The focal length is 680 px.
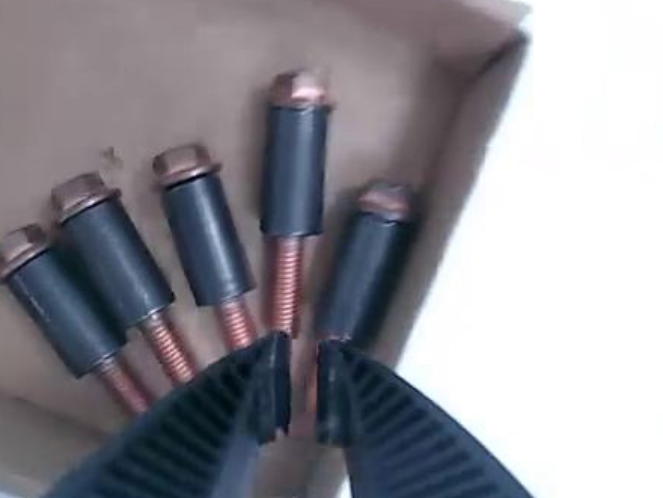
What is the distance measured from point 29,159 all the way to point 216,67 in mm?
59

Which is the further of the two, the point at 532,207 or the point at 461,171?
the point at 532,207

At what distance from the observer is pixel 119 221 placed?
0.182 m

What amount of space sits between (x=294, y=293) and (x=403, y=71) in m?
0.069

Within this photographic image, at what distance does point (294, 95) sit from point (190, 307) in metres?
0.067

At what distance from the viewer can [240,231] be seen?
7.70 inches

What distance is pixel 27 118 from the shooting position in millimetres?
193

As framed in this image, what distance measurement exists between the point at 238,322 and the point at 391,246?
0.047 m

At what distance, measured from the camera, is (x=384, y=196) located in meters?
0.178

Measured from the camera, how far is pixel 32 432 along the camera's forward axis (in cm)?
18.4

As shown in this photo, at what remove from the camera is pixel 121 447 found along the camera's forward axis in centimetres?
9.4

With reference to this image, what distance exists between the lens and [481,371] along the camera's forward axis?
0.203 m

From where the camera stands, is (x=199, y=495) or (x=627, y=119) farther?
(x=627, y=119)

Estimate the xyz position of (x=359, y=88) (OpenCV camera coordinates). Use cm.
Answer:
(0.8, -4.5, 19.1)

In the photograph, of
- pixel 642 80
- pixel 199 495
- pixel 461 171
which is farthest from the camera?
pixel 642 80

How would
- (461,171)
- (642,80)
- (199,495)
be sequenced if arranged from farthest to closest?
1. (642,80)
2. (461,171)
3. (199,495)

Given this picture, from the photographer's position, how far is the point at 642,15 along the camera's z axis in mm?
193

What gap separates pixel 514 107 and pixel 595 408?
0.303ft

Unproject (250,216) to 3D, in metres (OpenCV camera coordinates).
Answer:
(-0.023, -0.009, 0.195)

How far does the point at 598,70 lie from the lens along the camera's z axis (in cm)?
19.5

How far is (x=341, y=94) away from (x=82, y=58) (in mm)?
73

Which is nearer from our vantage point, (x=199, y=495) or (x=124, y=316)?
(x=199, y=495)

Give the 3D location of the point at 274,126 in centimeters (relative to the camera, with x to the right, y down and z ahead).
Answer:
(-1.5, -3.3, 18.1)
